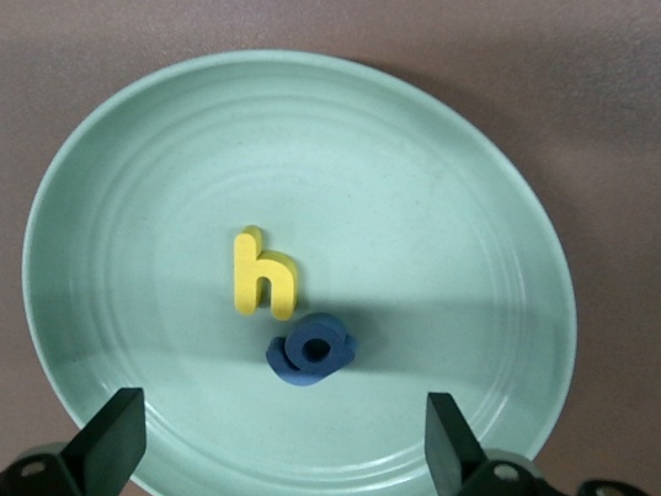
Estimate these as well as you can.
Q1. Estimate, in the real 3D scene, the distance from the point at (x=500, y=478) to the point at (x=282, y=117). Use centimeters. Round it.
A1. It comes to 12 centimeters.

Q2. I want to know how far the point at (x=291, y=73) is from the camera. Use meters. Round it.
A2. About 0.14 meters from the camera.

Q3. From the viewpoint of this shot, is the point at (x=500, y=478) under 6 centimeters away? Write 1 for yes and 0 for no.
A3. 0

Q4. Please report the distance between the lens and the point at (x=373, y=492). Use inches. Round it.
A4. Estimated at 8 inches.

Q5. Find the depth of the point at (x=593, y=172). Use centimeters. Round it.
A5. 16 centimeters or so.

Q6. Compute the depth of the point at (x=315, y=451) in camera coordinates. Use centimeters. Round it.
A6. The depth is 21 centimeters.

